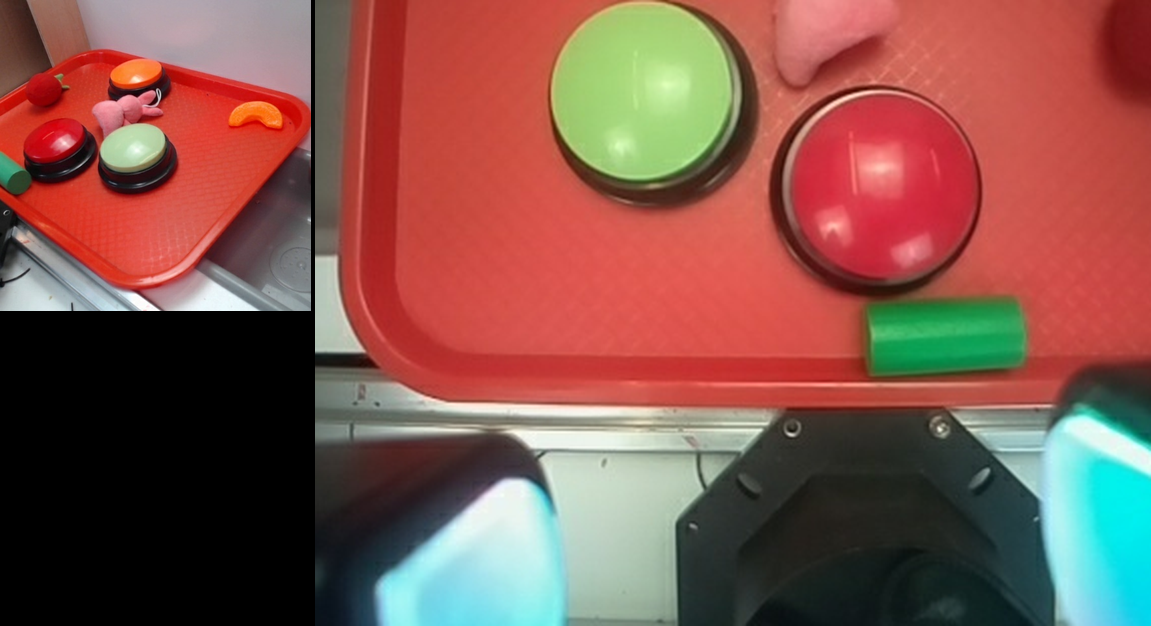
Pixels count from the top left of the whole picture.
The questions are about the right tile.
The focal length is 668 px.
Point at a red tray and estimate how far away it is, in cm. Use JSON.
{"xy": [460, 264], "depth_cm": 27.8}
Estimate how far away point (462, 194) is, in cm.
27.9
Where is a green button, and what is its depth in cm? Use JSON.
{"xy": [644, 93], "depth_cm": 24.9}
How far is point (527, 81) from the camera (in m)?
0.282
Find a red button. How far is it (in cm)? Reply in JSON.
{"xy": [877, 182], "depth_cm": 24.9}
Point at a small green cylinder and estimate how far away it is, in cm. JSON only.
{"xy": [948, 335], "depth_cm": 25.9}
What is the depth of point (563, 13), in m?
0.284
